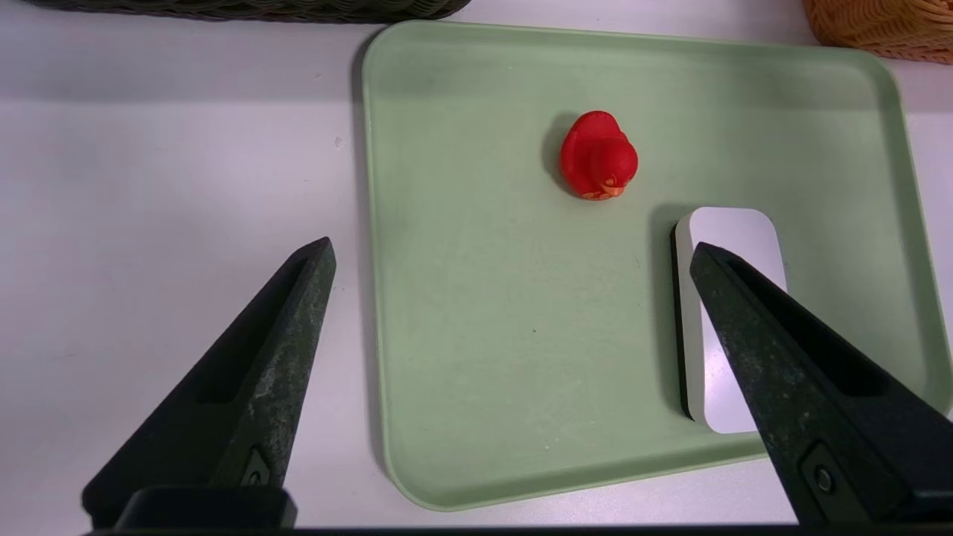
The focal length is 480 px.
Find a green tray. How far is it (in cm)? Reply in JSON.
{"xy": [531, 410], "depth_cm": 26.8}
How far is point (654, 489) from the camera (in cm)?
27.8
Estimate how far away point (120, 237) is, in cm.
23.7
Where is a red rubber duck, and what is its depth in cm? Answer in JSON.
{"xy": [597, 153], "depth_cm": 26.1}
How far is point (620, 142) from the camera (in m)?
0.26
